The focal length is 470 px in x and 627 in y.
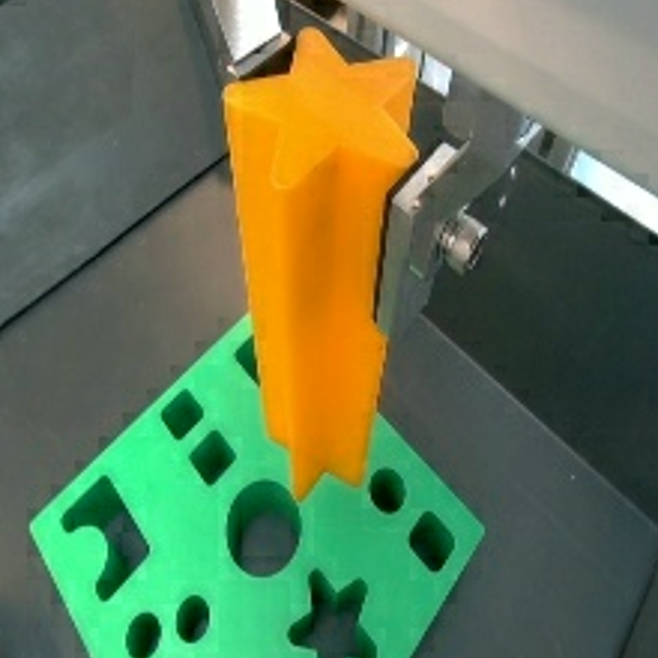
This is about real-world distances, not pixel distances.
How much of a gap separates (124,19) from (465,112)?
0.509m

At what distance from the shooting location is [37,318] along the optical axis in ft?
1.490

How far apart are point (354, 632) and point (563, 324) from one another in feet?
0.790

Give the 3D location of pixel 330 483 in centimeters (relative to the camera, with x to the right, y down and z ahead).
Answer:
(0.1, 8.5, 34.2)

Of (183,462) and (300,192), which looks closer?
(300,192)

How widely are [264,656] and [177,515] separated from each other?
0.094 m

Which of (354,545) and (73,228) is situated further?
(73,228)

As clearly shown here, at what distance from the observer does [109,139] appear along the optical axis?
495 millimetres

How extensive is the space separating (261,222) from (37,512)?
347 mm

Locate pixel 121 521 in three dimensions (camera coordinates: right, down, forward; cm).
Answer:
(-16.9, 11.8, 36.7)

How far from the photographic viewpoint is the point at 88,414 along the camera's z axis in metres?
0.409

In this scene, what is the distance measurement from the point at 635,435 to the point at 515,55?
378 millimetres

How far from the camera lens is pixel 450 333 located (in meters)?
0.464

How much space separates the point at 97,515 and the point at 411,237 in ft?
1.104

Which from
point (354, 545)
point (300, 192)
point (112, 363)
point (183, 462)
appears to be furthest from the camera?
point (112, 363)

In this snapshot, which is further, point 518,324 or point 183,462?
point 518,324

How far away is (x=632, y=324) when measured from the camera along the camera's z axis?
1.118 ft

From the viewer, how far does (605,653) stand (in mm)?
344

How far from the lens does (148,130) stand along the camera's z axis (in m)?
0.518

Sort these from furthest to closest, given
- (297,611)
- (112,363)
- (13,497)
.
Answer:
1. (112,363)
2. (13,497)
3. (297,611)

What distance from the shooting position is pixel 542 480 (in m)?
0.404

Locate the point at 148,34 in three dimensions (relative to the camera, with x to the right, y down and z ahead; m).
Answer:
(-0.200, -0.244, 0.507)

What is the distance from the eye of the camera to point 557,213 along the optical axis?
1.134 ft
